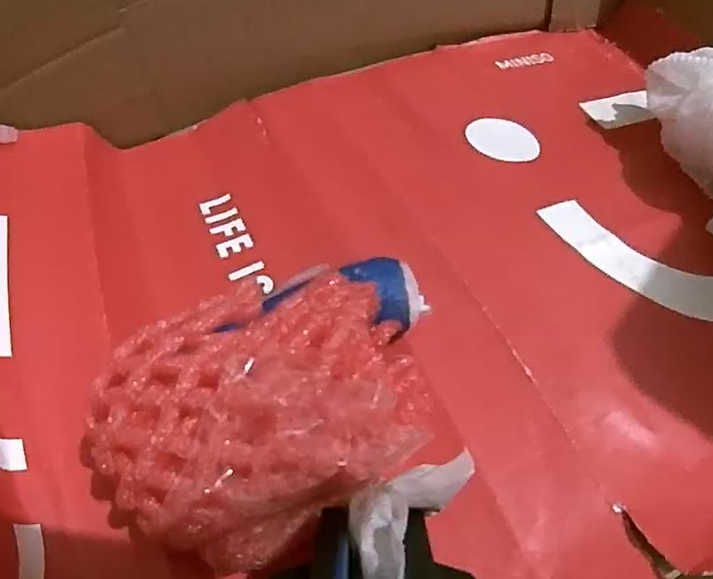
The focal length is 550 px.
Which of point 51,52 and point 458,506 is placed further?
point 51,52

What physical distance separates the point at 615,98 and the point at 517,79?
0.169 feet

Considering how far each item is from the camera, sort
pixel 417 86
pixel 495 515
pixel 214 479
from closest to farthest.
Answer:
pixel 214 479 < pixel 495 515 < pixel 417 86

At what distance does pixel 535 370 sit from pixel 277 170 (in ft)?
0.415

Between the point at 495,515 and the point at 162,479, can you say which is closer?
the point at 162,479

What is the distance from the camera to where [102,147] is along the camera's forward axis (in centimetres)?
21.5

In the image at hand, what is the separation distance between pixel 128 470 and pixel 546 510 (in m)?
0.106

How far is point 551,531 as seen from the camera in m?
0.128

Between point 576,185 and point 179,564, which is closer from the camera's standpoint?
point 179,564

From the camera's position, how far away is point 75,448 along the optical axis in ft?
0.418

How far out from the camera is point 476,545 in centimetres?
12.8

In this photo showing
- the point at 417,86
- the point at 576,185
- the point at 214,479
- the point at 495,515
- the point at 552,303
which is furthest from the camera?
the point at 417,86

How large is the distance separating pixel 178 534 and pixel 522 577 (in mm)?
87

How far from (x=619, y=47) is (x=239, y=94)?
218 millimetres

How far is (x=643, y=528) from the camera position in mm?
124

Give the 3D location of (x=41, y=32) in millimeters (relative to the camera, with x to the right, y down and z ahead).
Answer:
(-121, -106, 171)

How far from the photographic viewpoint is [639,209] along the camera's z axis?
0.198 metres

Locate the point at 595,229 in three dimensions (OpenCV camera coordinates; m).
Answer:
(0.088, -0.025, 0.189)

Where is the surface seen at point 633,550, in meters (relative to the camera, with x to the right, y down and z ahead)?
(0.075, 0.068, 0.121)

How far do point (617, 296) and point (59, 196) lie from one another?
202mm

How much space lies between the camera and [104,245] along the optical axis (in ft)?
0.582

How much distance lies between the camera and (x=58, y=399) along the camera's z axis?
0.440 feet

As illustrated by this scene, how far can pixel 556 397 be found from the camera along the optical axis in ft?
0.496
